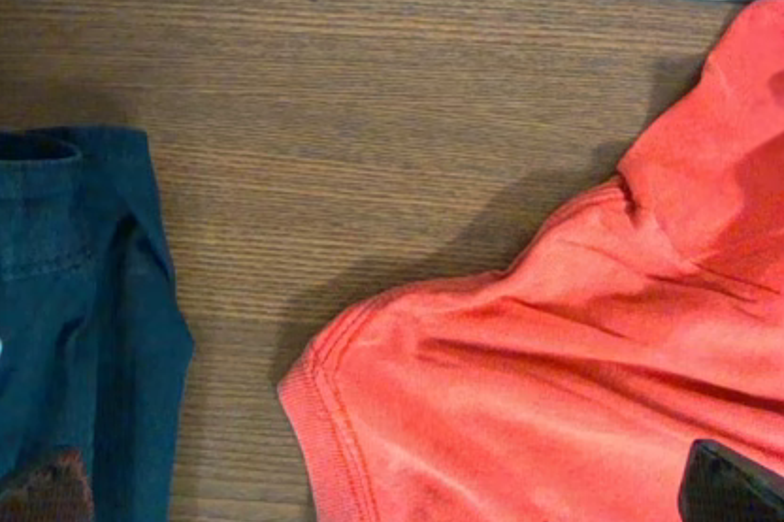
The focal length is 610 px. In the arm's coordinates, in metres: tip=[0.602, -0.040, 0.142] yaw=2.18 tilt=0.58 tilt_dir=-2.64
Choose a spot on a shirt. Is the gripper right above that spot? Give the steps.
Shirt: at (690, 353)
Spot straight below the gripper: (361, 391)
Offset right in the image ~ 0.130 m
Offset up in the image ~ 0.015 m
Image right, in the arm's axes = (cos(yaw), sin(yaw)) = (cos(2.18), sin(2.18)) = (-0.572, 0.820)
Image up, in the arm's axes = (-sin(yaw), cos(yaw)) = (-0.820, -0.572)
Move = offset right * image right + offset up * image up = 0.130 * (-0.572, 0.820) + 0.015 * (-0.820, -0.572) = (-0.087, 0.098) m
Goal = tip + move = (0.602, -0.040) + (-0.087, 0.098) = (0.515, 0.058) m
Length of the move = sqrt((-0.087)**2 + 0.098**2) = 0.131 m
Lined up (within 0.02 m)? 0.131 >= 0.02, so no
